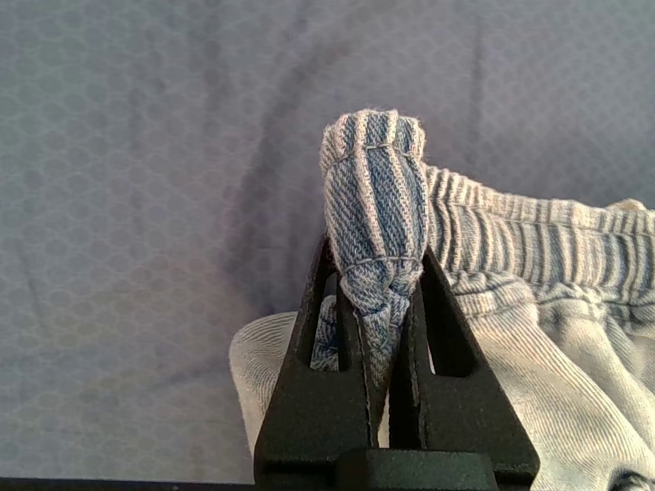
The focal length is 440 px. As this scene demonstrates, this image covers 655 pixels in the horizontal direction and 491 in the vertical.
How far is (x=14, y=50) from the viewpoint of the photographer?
0.162 m

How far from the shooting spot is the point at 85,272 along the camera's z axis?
0.172m

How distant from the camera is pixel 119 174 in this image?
0.173m

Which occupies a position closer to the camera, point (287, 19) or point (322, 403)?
point (322, 403)

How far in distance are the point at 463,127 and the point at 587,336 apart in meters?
0.105

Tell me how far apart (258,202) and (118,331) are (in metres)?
0.076

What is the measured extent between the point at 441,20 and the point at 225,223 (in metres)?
0.136

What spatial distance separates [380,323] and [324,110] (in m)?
0.123

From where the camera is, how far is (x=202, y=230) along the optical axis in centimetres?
18.2

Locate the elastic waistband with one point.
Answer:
[375,204]

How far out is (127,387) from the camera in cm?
17.7

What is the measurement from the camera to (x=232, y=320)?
18.5 cm

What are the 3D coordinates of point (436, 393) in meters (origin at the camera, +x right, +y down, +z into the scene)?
(0.020, 0.027, 0.079)

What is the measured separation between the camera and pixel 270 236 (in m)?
0.188

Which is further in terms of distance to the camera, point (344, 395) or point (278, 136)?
point (278, 136)

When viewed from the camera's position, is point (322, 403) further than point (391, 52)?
No

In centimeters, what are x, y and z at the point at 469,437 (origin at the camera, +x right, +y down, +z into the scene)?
(2.3, 3.2, 7.2)

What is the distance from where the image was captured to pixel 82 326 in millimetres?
172
